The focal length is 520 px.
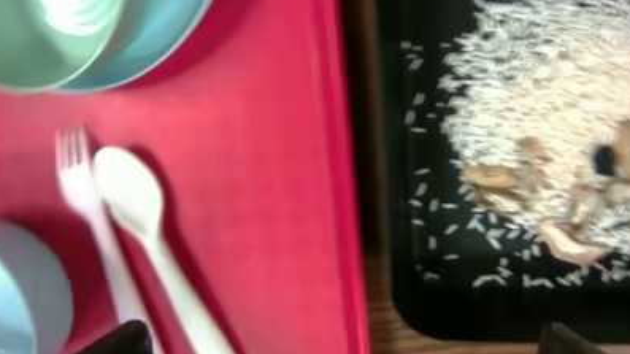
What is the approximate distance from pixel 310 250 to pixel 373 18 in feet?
0.417

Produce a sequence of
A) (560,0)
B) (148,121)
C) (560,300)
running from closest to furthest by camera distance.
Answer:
(560,0), (560,300), (148,121)

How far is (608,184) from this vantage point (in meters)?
0.237

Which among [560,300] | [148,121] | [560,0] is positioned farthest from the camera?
[148,121]

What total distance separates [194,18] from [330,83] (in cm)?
7.4

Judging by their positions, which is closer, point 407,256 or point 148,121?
point 407,256

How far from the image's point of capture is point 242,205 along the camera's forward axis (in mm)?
289

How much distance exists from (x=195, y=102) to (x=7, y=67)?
95 millimetres

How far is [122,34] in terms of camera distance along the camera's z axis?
0.250 meters

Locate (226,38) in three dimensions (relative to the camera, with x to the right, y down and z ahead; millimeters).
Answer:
(-47, -73, 273)

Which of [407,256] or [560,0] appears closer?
[560,0]

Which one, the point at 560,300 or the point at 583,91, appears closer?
the point at 583,91

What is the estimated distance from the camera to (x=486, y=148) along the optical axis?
25.0 centimetres

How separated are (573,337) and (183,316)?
0.835 feet

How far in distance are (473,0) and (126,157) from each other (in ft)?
0.659

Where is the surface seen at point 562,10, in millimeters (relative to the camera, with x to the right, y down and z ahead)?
(116, -78, 230)

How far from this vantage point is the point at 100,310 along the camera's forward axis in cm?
32.6

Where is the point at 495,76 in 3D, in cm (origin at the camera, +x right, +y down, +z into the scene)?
(8.8, -4.8, 24.3)

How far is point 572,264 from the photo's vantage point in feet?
0.830

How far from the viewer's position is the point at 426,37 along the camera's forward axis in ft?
0.815

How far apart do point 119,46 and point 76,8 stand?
2.00 inches

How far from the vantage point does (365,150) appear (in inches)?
10.61

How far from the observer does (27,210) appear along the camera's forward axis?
0.325 meters
